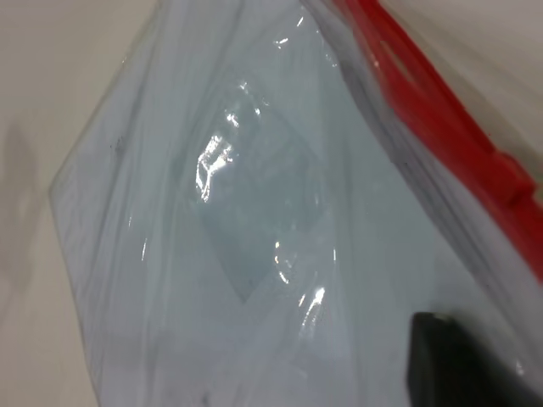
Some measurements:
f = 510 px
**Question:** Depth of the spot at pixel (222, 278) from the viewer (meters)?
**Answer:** Depth: 0.229 m.

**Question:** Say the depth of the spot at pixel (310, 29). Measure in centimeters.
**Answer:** It's about 21.3 cm away.

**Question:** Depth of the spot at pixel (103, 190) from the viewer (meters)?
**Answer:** I'd say 0.321 m.

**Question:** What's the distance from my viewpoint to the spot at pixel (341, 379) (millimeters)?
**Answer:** I'd estimate 176 mm.

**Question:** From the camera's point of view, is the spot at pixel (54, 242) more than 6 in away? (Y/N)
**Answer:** Y

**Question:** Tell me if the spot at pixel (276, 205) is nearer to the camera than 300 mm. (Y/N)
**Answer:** Y

